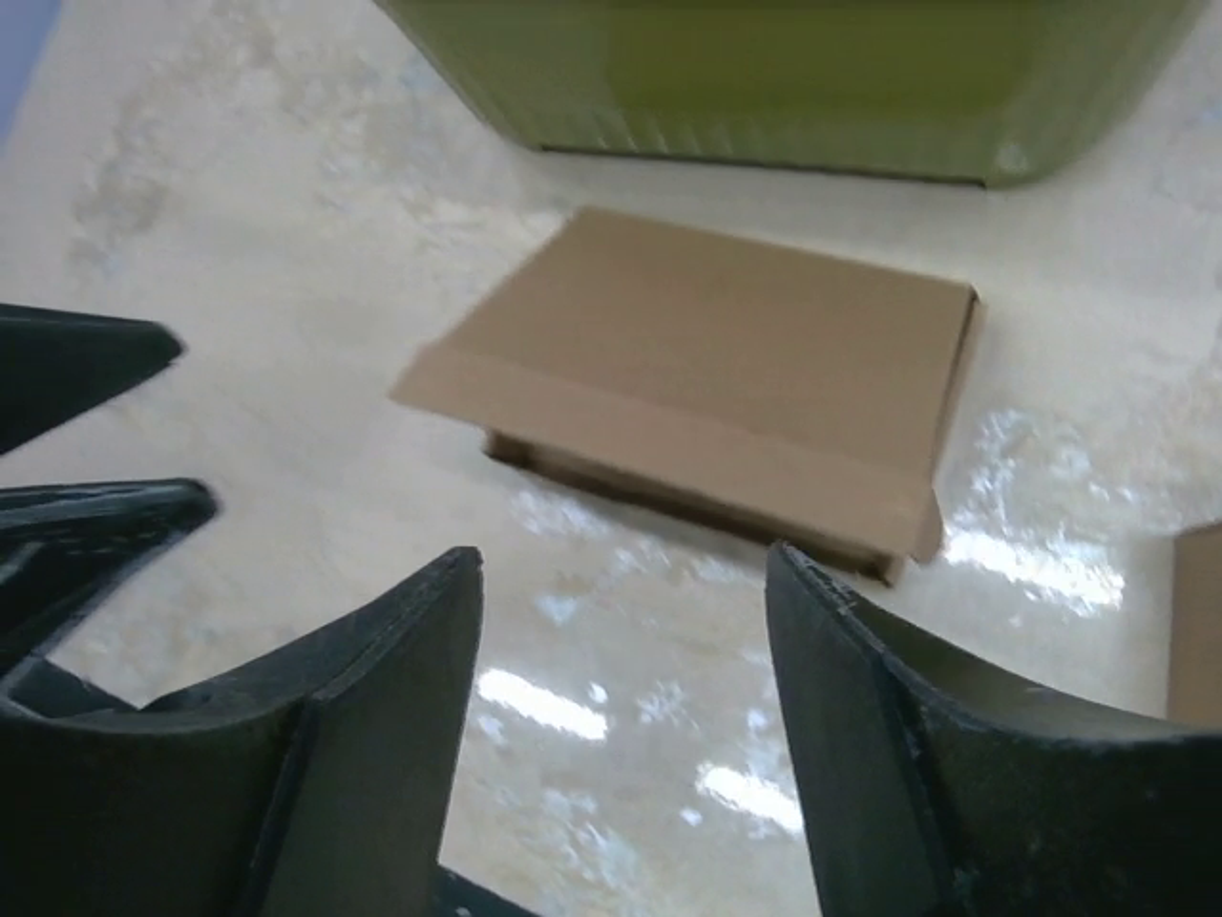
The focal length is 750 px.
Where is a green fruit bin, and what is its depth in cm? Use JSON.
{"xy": [948, 90], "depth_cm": 28.0}
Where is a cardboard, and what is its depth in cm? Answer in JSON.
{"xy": [766, 390], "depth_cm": 27.7}
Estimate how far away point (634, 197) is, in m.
0.410
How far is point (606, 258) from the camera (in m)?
0.352
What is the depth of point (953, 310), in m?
0.314
